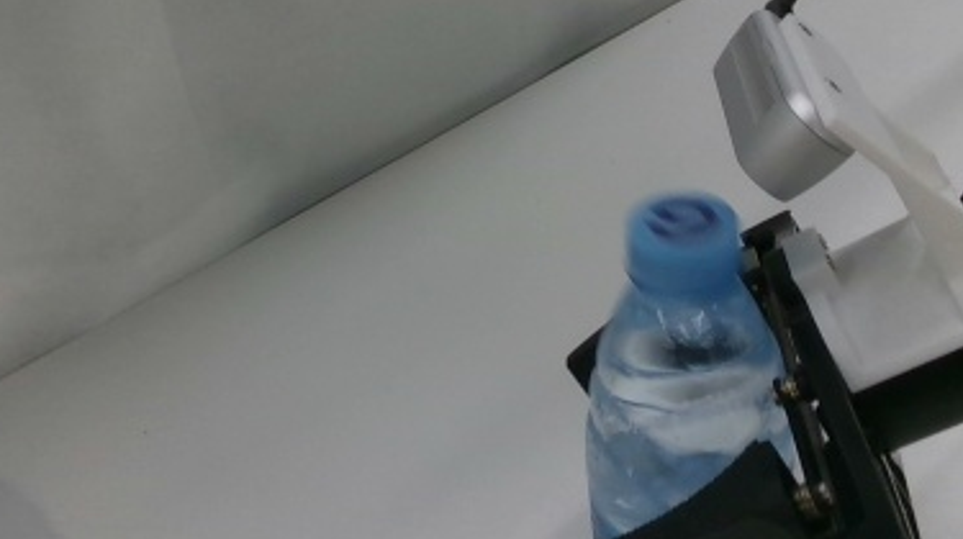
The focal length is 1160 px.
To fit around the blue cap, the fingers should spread 3 centimetres.
